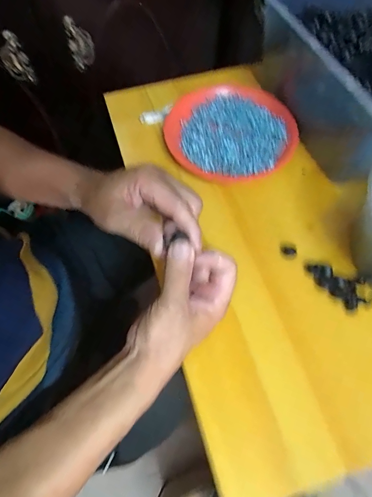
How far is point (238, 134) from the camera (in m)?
0.47
